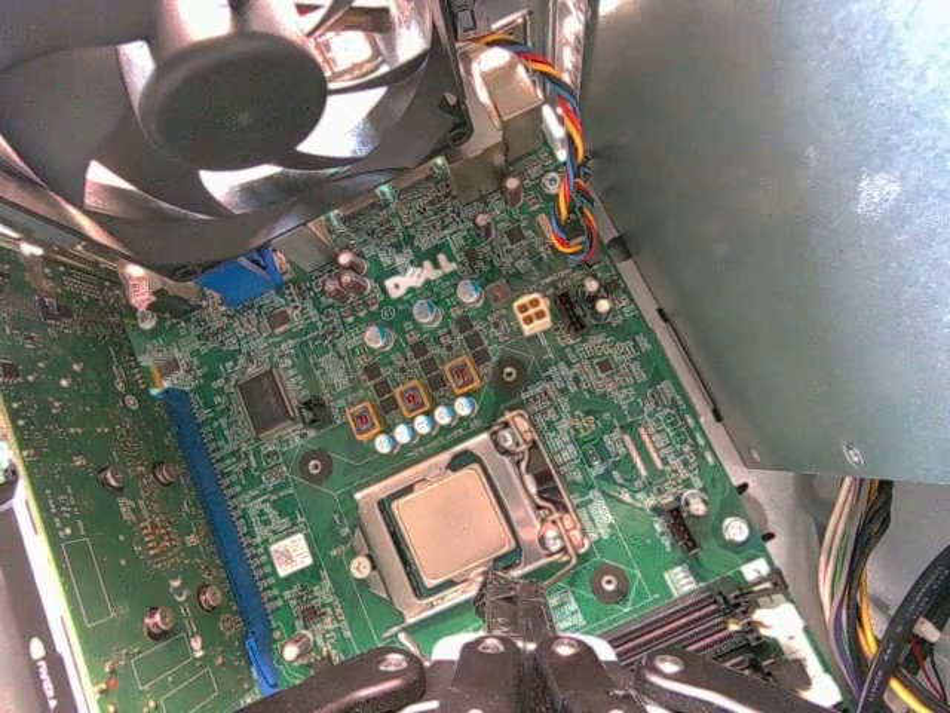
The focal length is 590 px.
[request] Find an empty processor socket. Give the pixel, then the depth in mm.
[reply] There isn't an empty processor socket in this view.
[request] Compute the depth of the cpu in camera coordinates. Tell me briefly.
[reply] Close to 195 mm.
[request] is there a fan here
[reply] yes
